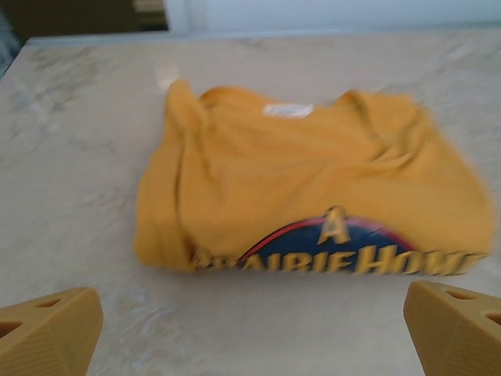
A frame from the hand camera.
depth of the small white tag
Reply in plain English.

I'd estimate 0.287 m.

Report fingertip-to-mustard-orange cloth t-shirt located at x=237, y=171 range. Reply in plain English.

The fingertips are 0.144 m from the mustard-orange cloth t-shirt.

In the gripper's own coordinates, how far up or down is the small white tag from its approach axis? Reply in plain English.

You need 0.009 m up.

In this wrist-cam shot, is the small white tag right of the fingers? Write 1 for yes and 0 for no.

1

